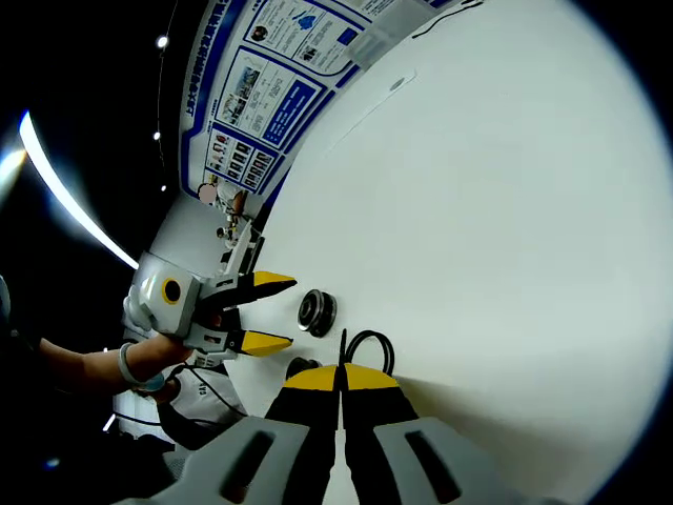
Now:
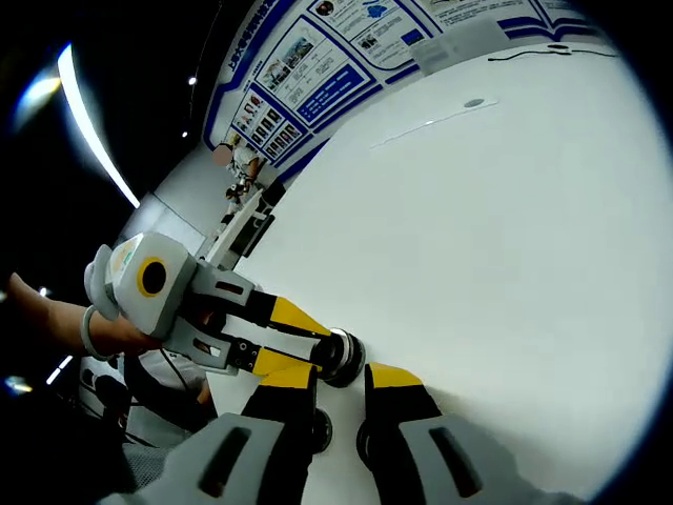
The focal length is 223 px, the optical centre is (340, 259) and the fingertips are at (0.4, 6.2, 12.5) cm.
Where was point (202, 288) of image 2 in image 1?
[207, 294]
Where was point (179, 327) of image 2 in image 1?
[193, 329]
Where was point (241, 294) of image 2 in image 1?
[232, 282]
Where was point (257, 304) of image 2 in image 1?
[243, 281]
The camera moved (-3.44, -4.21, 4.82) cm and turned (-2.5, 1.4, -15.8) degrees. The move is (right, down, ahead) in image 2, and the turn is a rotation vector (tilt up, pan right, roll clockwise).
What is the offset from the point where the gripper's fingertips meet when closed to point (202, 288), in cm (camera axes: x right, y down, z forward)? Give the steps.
In image 1: (207, 294)
Lens distortion: too large to triangulate
Depth ≈ 15.5 cm
Right of the camera ≈ -11.2 cm
Down from the camera ≈ 2.3 cm
Offset = (right, down, depth) − fingertips = (-11.2, 2.3, 15.5) − (0.4, 6.2, 12.5) = (-11.6, -3.9, 3.0) cm
Would the fingertips close on that exact spot? no
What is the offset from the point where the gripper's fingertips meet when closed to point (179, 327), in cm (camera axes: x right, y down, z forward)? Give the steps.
In image 1: (193, 329)
Lens distortion: too large to triangulate
Depth ≈ 13.4 cm
Right of the camera ≈ -12.5 cm
Down from the camera ≈ 5.3 cm
Offset = (right, down, depth) − fingertips = (-12.5, 5.3, 13.4) − (0.4, 6.2, 12.5) = (-12.9, -0.9, 0.9) cm
Would the fingertips close on that exact spot? no
